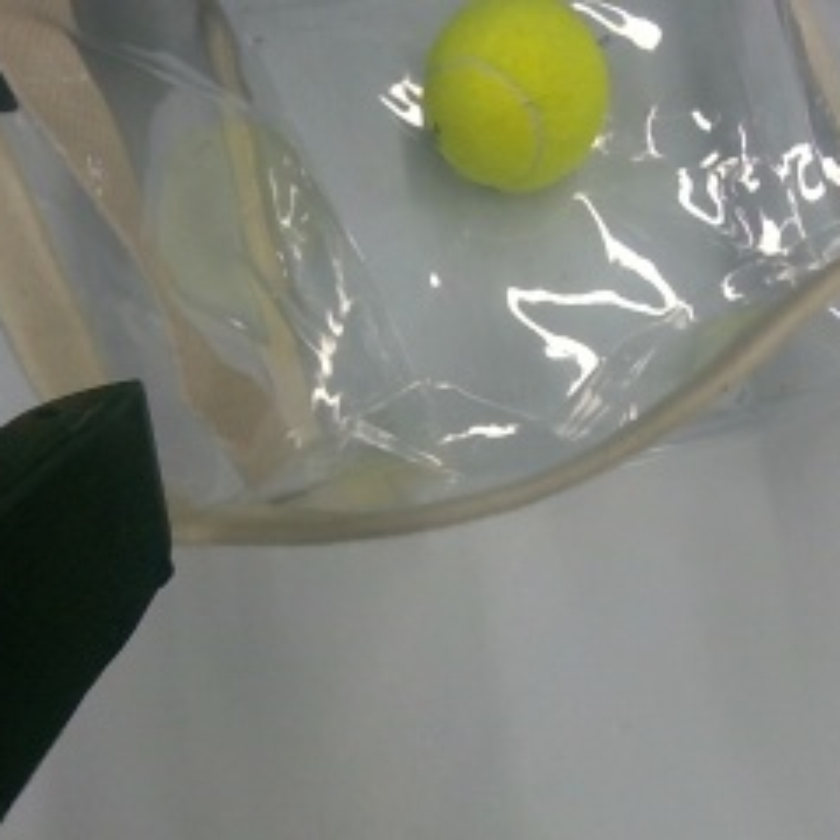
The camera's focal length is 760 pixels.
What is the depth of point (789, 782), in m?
0.283
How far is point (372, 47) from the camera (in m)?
0.319
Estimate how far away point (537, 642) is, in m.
0.285
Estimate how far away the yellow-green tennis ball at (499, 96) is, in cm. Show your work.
Real span ≈ 6.3 cm
Opposite edges: (425, 96), (607, 96)
Span in the image = 607 − 425 = 182 px
Distance from the camera = focal length × real span / span in the image = 760 × 6.3 / 182 = 26.3 cm
